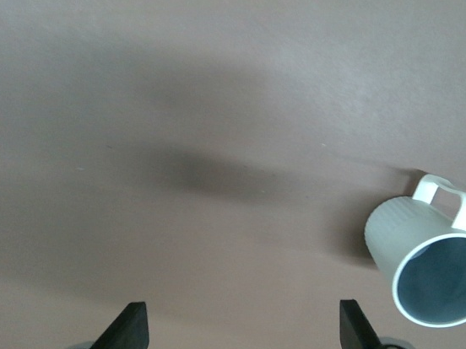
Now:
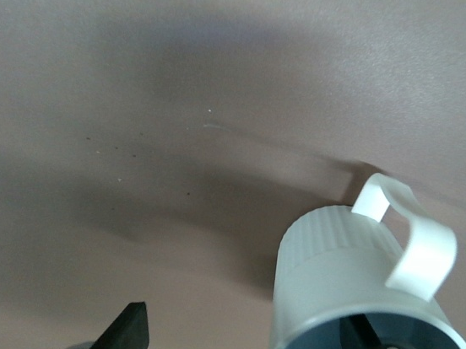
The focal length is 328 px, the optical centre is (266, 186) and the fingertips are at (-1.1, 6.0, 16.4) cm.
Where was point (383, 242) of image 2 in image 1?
[438, 212]
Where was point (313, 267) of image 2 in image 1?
[406, 226]
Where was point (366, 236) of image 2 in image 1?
[428, 209]
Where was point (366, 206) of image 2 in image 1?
[421, 195]
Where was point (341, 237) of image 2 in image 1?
[415, 210]
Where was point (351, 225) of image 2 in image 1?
[417, 205]
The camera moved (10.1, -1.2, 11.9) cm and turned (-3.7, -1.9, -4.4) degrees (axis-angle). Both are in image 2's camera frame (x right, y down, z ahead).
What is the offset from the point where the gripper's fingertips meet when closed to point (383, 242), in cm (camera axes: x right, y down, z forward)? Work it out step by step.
Match in image 1: (438, 212)
Lens distortion: small
With the camera's turn undone = (438, 212) rotated by (3.7, 1.9, 4.4) degrees = (450, 205)
Disparity in x = 450 − 383 = 67 px
Pixels from centre = 450 − 266 = 184 px
Depth = (focal length × move right − pixels from centre × move ahead) ÷ disparity = (328 × 10.1 − 184 × 11.9) ÷ 67 = (3312.8 − 2189.6) ÷ 67 = 1123.2 ÷ 67 = 16.8 cm
Right of the camera = (x − centre x) × depth ÷ focal length = (383 − 266) × 16.8 ÷ 328 = 6.0 cm
Down from the camera = (y − centre y) × depth ÷ focal length = (242 − 186) × 16.8 ÷ 328 = 2.9 cm
Offset = (right, down, depth) − fingertips = (6.0, 2.9, 16.8) − (-1.1, 6.0, 16.4) = (7.1, -3.1, 0.4) cm
Between the fingers? no
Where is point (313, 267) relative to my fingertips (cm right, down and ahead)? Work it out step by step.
Match in image 1: (406, 226)
Lens distortion: small
With the camera's turn undone = (406, 226) rotated by (3.7, 1.9, 4.4) degrees = (415, 216)
Disparity in x = 415 − 313 = 102 px
Pixels from centre = 415 − 266 = 149 px
Depth = (focal length × move right − pixels from centre × move ahead) ÷ disparity = (328 × 10.1 − 149 × 11.9) ÷ 102 = (3312.8 − 1773.1) ÷ 102 = 1539.7 ÷ 102 = 15.1 cm
Right of the camera = (x − centre x) × depth ÷ focal length = (313 − 266) × 15.1 ÷ 328 = 2.2 cm
Down from the camera = (y − centre y) × depth ÷ focal length = (267 − 186) × 15.1 ÷ 328 = 3.7 cm
Offset = (right, down, depth) − fingertips = (2.2, 3.7, 15.1) − (-1.1, 6.0, 16.4) = (3.3, -2.3, -1.3) cm
Between the fingers? no
